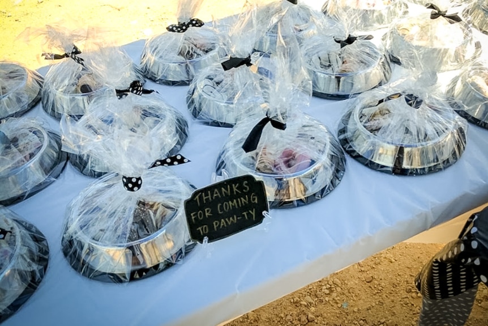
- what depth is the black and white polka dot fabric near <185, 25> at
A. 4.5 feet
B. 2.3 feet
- A. 4.5 feet
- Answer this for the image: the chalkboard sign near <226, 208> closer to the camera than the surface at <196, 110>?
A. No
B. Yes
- B. Yes
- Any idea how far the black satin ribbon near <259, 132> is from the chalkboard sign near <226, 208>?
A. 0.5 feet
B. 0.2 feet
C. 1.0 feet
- A. 0.5 feet
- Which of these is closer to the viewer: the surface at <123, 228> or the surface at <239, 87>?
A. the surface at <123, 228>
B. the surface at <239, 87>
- A. the surface at <123, 228>
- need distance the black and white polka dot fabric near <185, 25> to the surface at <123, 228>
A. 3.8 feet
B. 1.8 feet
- B. 1.8 feet
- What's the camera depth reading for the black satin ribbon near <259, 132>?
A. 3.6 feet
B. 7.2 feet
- A. 3.6 feet
